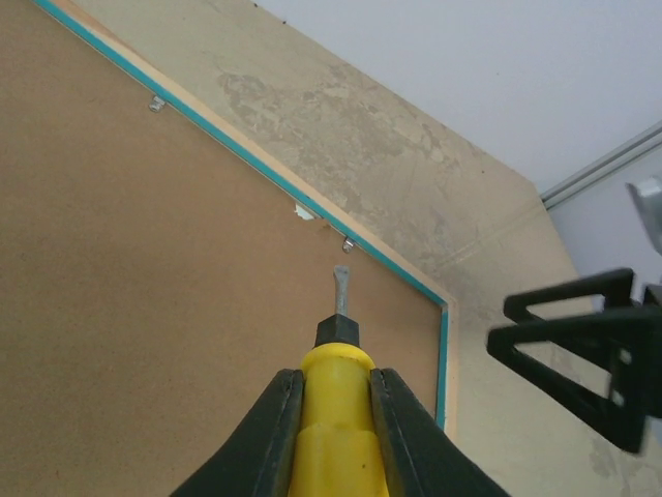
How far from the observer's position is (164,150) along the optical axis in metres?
0.284

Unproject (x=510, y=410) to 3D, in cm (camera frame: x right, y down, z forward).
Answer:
(16.9, 15.3, 38.1)

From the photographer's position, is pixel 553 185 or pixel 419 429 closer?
pixel 419 429

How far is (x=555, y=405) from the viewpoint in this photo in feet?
1.435

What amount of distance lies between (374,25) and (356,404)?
1.746 ft

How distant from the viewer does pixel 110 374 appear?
19.5 cm

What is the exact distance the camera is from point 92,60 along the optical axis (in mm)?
284

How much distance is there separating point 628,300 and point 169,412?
27.3cm

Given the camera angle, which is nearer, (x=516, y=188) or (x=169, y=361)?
(x=169, y=361)

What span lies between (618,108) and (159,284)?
0.749 meters

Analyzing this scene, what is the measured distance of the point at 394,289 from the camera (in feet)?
1.189

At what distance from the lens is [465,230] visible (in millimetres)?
515

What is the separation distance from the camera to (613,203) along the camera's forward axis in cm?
73.9

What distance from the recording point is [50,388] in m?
0.178

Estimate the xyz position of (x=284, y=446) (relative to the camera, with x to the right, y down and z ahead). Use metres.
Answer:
(-0.009, 0.035, 0.072)

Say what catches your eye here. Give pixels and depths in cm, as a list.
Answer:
- yellow screwdriver (336, 425): 8.0 cm

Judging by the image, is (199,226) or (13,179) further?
(199,226)

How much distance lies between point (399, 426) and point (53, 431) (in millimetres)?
175
